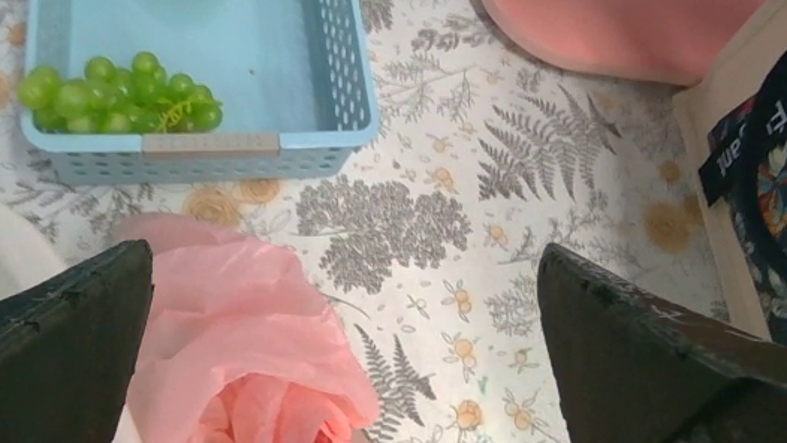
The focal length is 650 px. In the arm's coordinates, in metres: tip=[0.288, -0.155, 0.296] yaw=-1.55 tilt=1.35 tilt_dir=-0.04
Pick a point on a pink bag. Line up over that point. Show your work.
Pink bag: pixel (250, 403)
Going straight down, the gripper lands at: (281, 345)
Offset right in the picture ≈ -0.008 m
Offset up in the picture ≈ -0.019 m
Picture right, in the arm's axes = (cos(yaw), sin(yaw)) = (cos(-1.55), sin(-1.55)) = (0.021, -1.000)
Picture up, in the arm's axes = (-sin(yaw), cos(yaw)) = (1.000, 0.021)
Move = offset right · picture right + offset up · picture up = -0.008 · (0.021, -1.000) + (-0.019) · (1.000, 0.021) = (-0.019, 0.008) m
New position = tip + move = (0.288, -0.155) + (-0.019, 0.008) = (0.269, -0.147) m
Distance to move = √((-0.019)² + 0.008²) = 0.021 m
Lined up already (within 0.02 m)? 0.021 ≥ 0.02, so no
